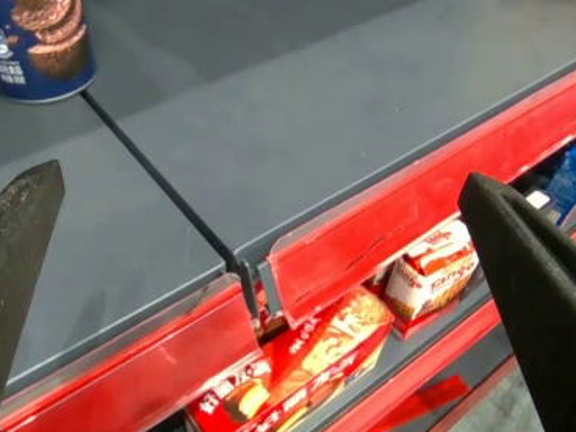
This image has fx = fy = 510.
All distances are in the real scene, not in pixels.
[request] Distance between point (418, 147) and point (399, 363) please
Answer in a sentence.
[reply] The Euclidean distance from point (418, 147) to point (399, 363) measures 43 centimeters.
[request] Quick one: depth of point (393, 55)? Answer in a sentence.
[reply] The z-distance from the camera to point (393, 55) is 33 centimeters.
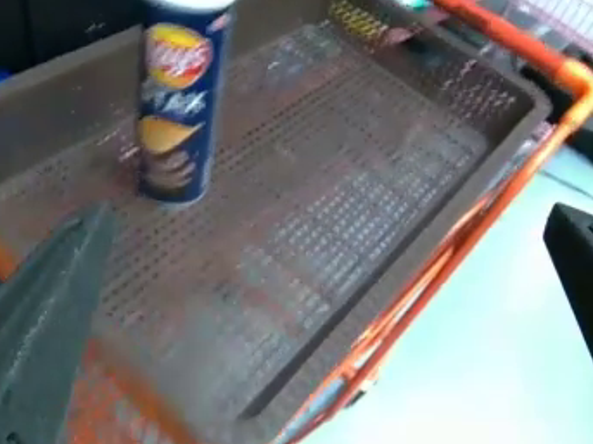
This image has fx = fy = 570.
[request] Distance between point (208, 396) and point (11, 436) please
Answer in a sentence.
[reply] The Euclidean distance from point (208, 396) to point (11, 436) measures 35 centimeters.
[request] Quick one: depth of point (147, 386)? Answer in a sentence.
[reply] The z-distance from the camera to point (147, 386) is 34 centimeters.
